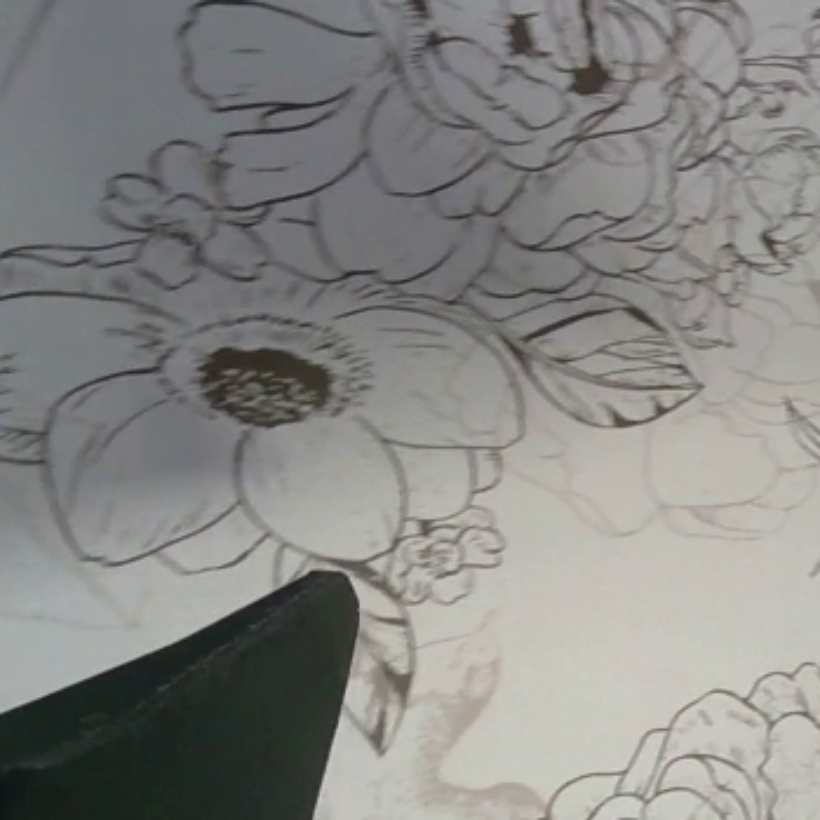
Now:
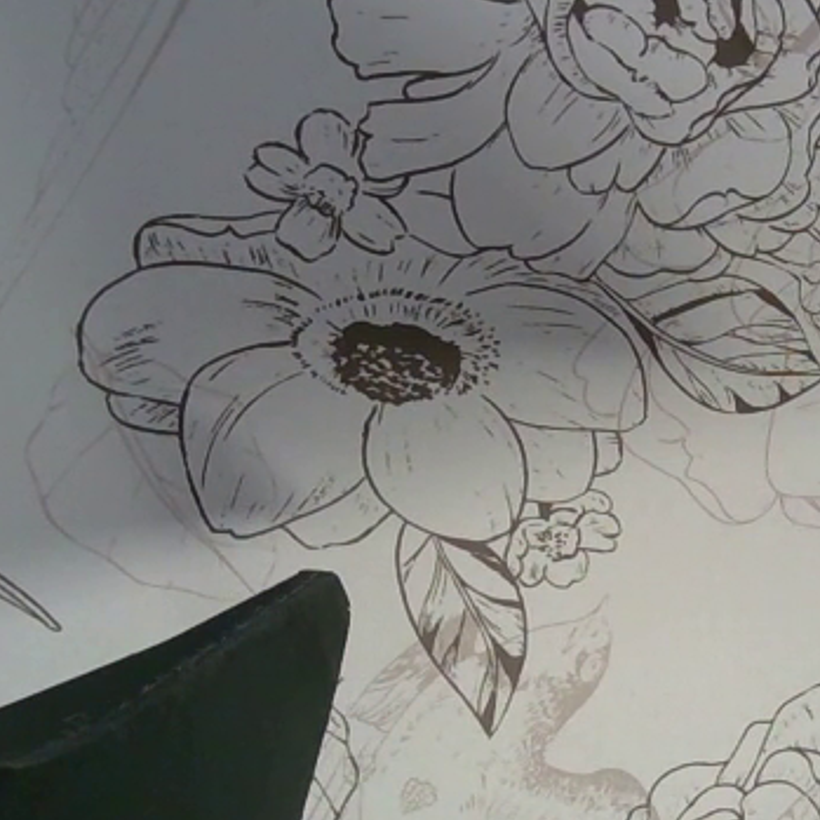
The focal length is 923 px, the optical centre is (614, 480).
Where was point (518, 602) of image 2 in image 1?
[402, 620]
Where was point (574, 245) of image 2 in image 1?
[441, 268]
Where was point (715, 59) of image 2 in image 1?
[572, 88]
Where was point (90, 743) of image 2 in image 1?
on the gripper
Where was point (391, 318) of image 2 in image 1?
[258, 343]
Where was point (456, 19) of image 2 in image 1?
[311, 53]
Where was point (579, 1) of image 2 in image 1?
[433, 34]
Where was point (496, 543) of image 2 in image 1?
[377, 562]
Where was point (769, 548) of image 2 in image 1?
[655, 558]
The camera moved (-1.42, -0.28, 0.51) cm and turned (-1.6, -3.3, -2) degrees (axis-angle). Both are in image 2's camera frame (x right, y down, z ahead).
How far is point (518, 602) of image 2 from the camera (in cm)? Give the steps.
In image 1: (402, 620)
Lens distortion: small
Without the rotation = (402, 620) rotated by (1.6, 3.3, 2) degrees = (454, 586)
Parallax in x = 454 - 518 = -64 px
Pixels from centre = 454 - 614 = -160 px
Depth = (focal length * move right - pixels from centre * move ahead) / parallax = (923 * (-1.42) - (-160) * 0.51) / (-64) = (-1310.66 - (-81.6)) / (-64) = -1229.06 / (-64) = 19.2 cm
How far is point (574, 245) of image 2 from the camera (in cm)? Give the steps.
In image 1: (441, 268)
Lens distortion: small
Without the rotation = (441, 268) rotated by (1.6, 3.3, 2) degrees = (502, 238)
Parallax in x = 502 - 574 = -72 px
Pixels from centre = 502 - 614 = -112 px
Depth = (focal length * move right - pixels from centre * move ahead) / parallax = (923 * (-1.42) - (-112) * 0.51) / (-72) = (-1310.66 - (-57.12)) / (-72) = -1253.54 / (-72) = 17.4 cm
